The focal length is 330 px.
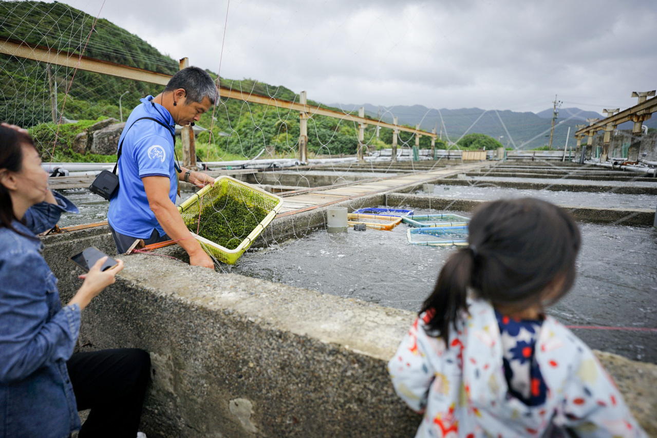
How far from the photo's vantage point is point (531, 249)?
702 millimetres

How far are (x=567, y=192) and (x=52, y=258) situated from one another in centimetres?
759

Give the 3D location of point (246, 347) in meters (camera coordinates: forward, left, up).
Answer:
(1.23, 0.30, -0.48)

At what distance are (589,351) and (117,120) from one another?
15802 millimetres

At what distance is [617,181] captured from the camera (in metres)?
7.83

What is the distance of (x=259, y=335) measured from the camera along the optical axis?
119 centimetres

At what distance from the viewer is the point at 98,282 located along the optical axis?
3.79ft

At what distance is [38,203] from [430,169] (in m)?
12.1

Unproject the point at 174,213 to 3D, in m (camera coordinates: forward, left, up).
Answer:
(1.80, 0.83, 0.03)

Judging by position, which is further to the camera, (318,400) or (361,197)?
(361,197)

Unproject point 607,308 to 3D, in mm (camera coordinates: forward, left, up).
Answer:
(1919, -1613, -519)

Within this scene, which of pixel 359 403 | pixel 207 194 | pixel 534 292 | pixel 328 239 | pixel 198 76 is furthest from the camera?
pixel 328 239

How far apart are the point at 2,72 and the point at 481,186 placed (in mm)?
9047

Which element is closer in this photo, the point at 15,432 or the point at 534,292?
the point at 534,292

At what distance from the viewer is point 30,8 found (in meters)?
4.76

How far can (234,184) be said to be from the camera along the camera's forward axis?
2.89m

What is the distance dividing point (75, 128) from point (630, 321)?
15.4m

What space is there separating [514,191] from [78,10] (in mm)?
7811

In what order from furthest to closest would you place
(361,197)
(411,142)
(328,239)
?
(411,142) > (361,197) > (328,239)

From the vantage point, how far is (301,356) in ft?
3.66

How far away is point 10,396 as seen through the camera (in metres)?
0.94

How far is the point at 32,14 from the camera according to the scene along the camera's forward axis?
489cm

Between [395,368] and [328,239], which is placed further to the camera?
[328,239]
